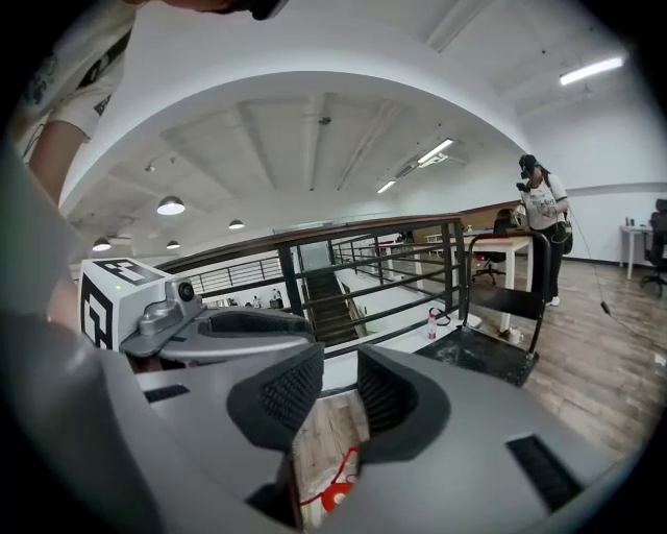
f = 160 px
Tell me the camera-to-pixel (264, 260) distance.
21.0 ft
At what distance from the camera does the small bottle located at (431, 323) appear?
3.2 ft
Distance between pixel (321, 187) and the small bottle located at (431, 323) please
22.1 ft
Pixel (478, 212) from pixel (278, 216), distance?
23.6 ft
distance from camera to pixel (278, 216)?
20.7 ft
